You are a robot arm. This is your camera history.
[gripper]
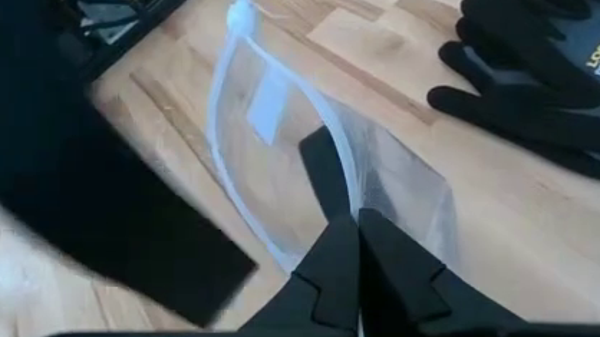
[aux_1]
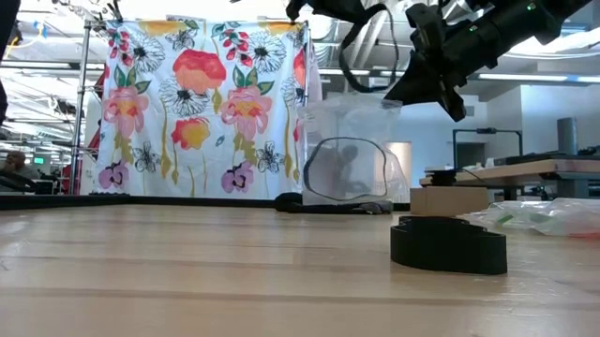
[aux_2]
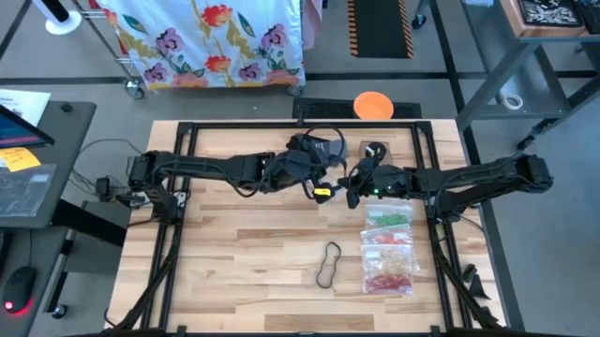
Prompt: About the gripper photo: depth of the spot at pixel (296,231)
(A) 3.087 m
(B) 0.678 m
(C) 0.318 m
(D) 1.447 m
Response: (C)

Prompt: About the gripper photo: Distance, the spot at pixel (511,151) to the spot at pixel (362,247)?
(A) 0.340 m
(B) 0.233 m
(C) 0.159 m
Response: (B)

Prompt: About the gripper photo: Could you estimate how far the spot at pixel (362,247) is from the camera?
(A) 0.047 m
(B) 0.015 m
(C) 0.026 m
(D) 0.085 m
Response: (D)

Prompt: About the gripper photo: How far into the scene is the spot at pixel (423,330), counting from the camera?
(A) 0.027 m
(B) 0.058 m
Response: (B)

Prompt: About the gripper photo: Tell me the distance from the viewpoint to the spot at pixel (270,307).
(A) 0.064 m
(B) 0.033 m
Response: (A)

